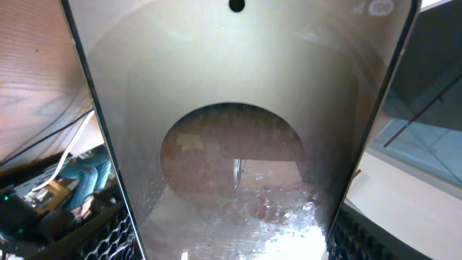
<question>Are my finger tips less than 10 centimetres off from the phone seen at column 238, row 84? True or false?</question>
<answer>True.</answer>
